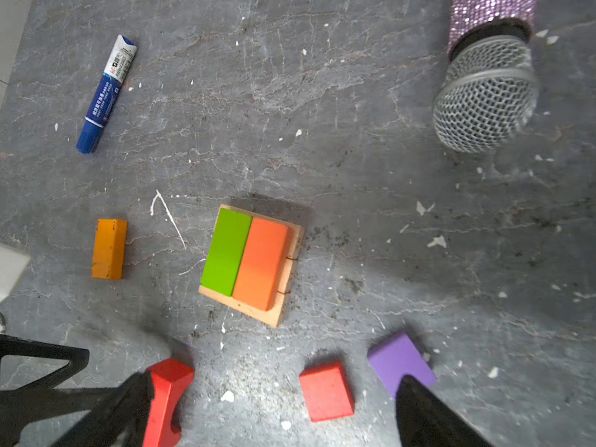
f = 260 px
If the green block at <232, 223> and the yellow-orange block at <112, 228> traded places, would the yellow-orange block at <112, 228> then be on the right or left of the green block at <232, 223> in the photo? right
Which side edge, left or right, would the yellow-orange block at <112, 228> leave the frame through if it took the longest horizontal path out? right
